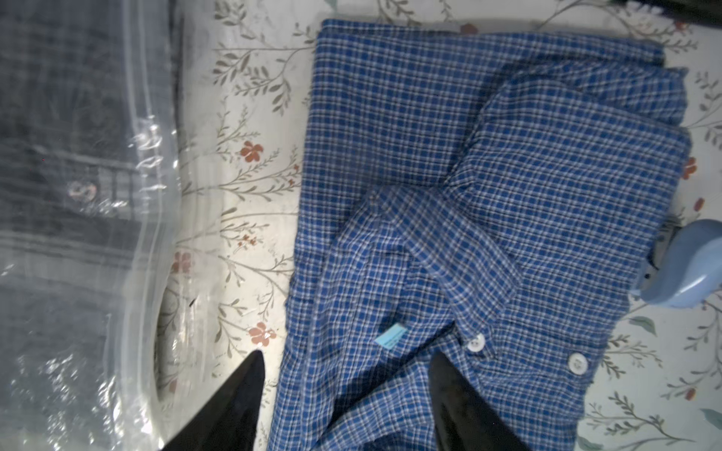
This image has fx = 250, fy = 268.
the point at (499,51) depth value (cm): 14
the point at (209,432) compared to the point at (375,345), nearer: point at (209,432)
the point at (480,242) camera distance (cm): 15
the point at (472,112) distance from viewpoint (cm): 15
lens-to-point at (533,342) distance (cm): 17
